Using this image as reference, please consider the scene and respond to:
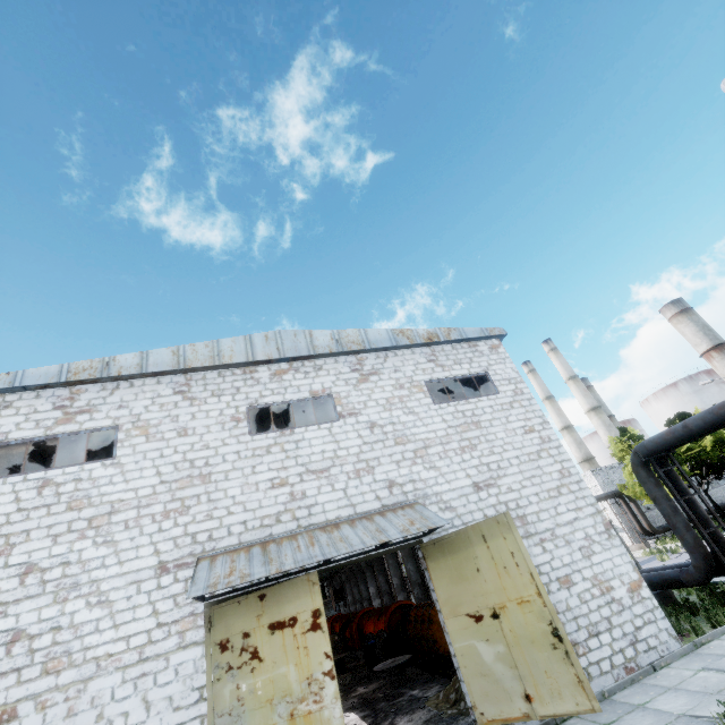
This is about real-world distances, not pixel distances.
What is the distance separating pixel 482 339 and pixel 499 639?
409 inches

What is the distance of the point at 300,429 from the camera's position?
11555 mm

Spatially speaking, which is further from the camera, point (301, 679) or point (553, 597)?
point (553, 597)

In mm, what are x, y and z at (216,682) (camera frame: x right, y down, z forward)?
(-3123, 6866, 7777)

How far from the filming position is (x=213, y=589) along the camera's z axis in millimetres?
7457

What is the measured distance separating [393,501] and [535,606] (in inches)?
165

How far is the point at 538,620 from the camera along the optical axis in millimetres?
8094

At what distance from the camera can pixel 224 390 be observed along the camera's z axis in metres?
11.8

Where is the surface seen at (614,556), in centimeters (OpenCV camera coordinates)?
(774, 597, 1113)

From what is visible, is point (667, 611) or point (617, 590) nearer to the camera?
point (617, 590)

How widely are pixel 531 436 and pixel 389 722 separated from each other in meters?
9.87

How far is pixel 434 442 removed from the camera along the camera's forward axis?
12227 millimetres

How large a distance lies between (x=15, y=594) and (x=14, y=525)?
157 cm

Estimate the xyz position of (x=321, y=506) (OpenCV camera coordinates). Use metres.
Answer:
(-1.18, 4.11, 10.32)

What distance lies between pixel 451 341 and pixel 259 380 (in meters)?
7.73

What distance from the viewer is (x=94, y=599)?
8.22m

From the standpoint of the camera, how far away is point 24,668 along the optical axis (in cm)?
739

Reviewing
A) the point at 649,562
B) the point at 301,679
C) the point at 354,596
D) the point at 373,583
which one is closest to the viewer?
the point at 301,679

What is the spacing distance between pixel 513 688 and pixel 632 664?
13.5 feet

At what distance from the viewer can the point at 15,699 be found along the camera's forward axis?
713 centimetres

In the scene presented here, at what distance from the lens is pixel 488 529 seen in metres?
9.23

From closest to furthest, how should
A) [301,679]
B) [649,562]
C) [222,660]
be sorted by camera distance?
[301,679] → [222,660] → [649,562]
